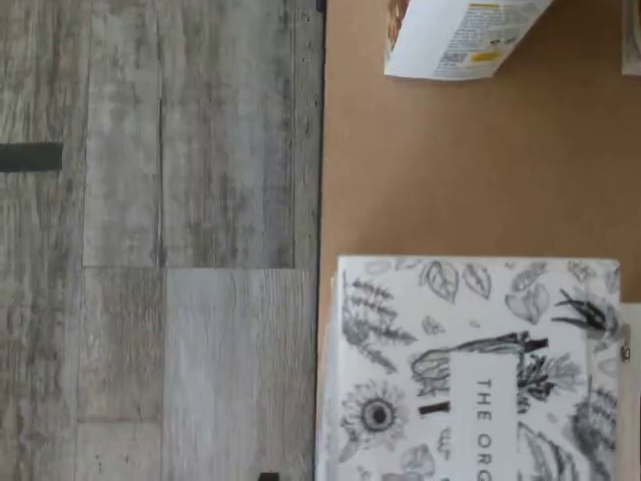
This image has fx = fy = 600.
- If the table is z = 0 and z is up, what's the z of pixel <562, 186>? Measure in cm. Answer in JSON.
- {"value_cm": 0.0}
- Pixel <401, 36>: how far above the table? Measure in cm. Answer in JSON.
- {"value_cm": 5.3}
